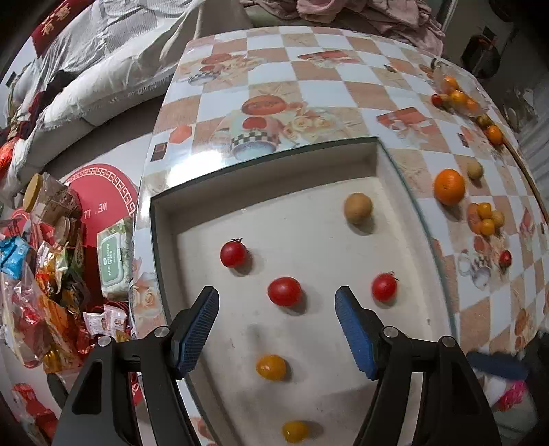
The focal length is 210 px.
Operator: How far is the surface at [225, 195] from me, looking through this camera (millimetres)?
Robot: Depth: 184 millimetres.
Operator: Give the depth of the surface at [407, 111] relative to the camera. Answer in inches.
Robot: Around 8.5 inches.
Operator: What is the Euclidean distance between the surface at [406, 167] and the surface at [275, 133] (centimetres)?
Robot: Around 14.9 centimetres.
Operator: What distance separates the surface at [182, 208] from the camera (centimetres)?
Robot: It's about 17.8 centimetres away.
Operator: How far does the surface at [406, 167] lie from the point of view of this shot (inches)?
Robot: It's about 7.6 inches away.
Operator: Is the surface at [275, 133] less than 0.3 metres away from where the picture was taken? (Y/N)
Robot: Y
